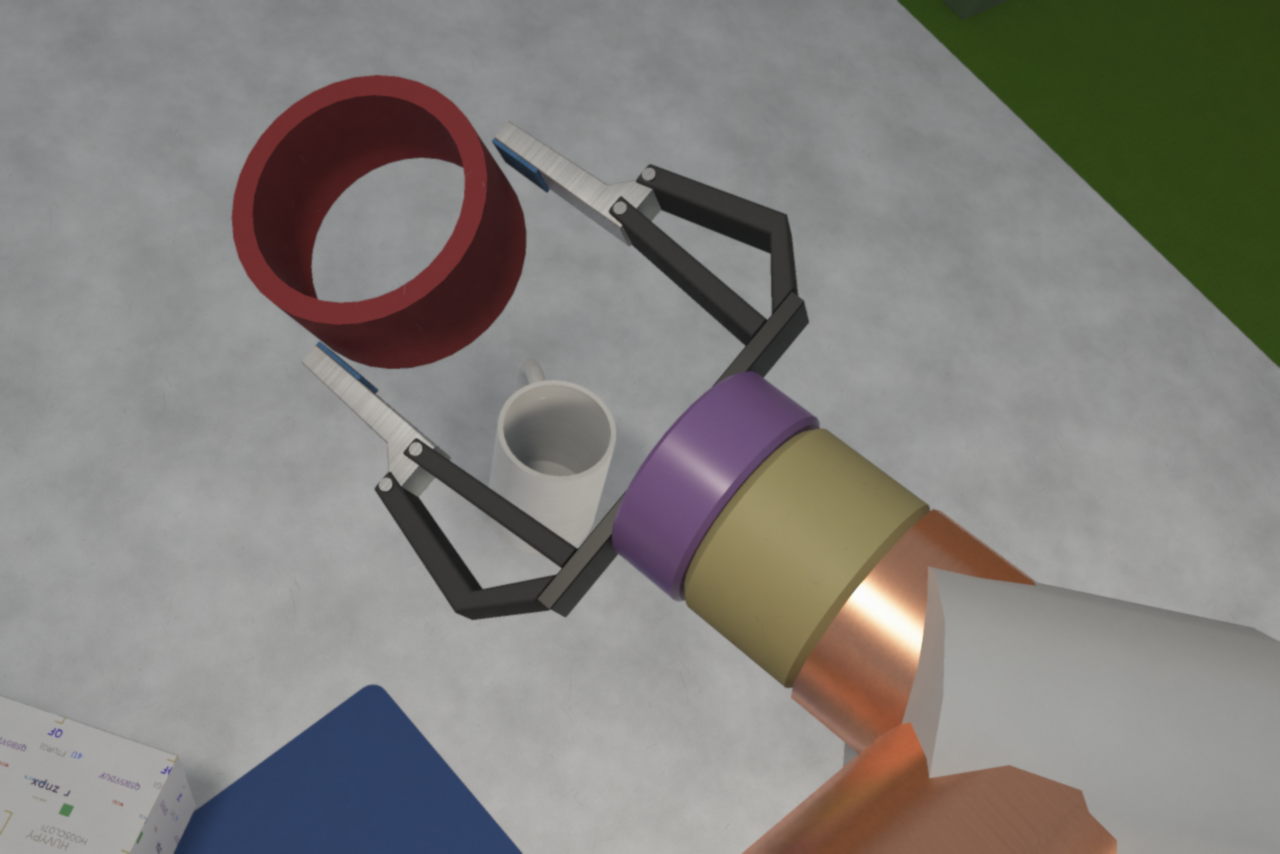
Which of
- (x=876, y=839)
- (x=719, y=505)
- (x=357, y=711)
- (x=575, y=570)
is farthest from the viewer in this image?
(x=357, y=711)

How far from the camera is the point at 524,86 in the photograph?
3.349ft

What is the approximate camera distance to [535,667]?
77.7cm

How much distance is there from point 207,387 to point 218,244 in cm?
11.2

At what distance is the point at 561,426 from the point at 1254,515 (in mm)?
471

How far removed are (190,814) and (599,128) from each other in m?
0.556

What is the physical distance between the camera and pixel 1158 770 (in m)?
0.351

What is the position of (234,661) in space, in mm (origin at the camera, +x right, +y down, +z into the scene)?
(-221, 128, 750)

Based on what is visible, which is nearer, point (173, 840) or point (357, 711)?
point (173, 840)

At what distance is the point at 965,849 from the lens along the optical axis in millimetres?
331

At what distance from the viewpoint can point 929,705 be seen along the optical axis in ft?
1.176

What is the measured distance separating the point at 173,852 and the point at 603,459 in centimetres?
29.7

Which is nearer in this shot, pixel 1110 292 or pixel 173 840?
pixel 173 840

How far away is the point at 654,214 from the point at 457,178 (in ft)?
1.690

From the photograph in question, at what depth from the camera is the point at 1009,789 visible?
13.54 inches

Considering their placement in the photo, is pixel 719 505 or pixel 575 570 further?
pixel 575 570

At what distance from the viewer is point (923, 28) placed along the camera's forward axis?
1.130 metres

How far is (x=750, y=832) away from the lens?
0.746 metres

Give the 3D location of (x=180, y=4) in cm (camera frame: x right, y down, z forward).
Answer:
(-33.7, -31.0, 100.9)

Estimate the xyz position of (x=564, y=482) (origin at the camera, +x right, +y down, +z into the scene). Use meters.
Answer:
(-0.041, 0.030, 0.745)

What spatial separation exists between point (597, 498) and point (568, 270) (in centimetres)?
20.6

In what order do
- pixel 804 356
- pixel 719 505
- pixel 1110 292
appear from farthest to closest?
pixel 1110 292, pixel 804 356, pixel 719 505

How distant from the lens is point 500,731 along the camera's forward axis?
75.3 cm
